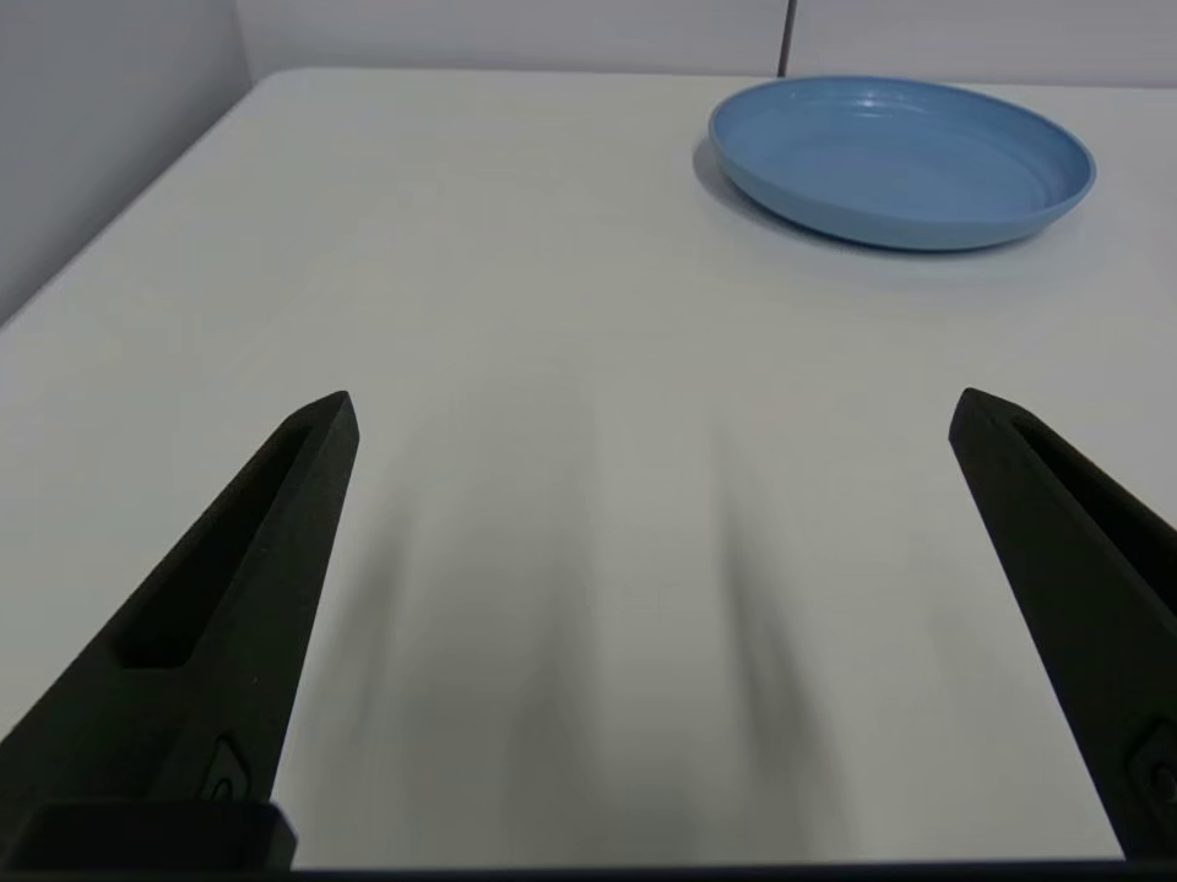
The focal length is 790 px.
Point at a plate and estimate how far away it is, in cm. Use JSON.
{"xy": [901, 163], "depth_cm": 45.6}
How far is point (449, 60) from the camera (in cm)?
59.3
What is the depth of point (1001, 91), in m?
0.57
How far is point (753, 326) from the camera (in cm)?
33.2
